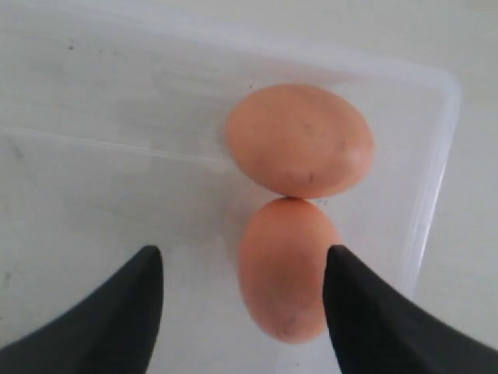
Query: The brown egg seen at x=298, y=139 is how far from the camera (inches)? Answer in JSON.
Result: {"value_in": 5.3}
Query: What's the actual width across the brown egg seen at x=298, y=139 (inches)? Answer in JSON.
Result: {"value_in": 2.2}
